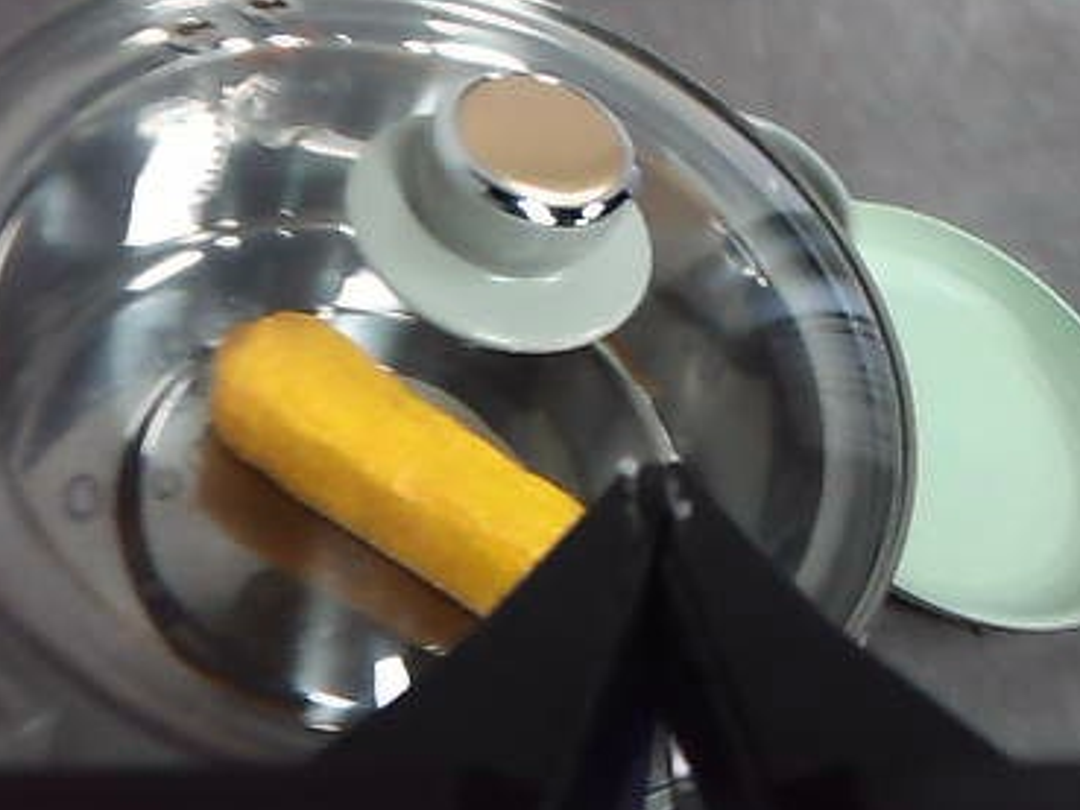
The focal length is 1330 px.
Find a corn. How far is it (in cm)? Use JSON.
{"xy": [396, 460], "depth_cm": 33.9}
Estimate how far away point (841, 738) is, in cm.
8.1
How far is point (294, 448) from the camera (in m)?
0.339
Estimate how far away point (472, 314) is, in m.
0.275
